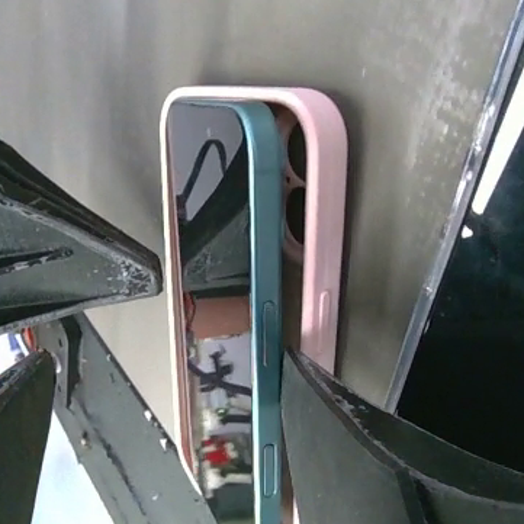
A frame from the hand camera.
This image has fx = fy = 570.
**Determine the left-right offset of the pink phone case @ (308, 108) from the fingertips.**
3.3 centimetres right

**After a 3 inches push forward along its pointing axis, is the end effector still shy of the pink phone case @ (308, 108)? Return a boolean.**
false

